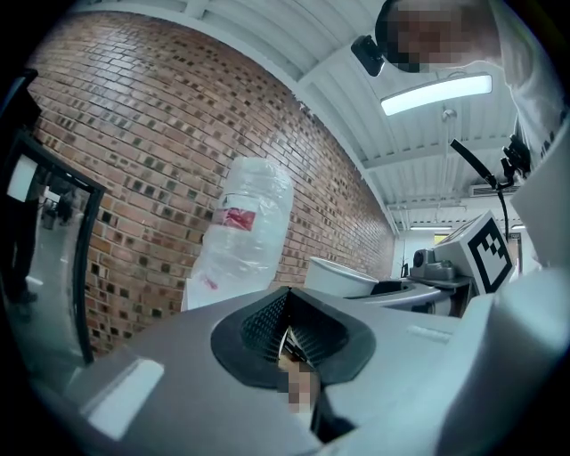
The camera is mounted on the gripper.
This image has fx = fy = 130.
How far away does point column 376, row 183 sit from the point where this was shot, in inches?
96.8 in.
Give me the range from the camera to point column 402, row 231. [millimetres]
3724 mm.
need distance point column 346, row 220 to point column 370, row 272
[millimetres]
1385 mm.
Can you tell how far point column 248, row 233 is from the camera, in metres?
0.337 m.
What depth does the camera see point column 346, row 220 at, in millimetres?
1436 mm.
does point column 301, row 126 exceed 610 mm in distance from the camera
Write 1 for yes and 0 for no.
1
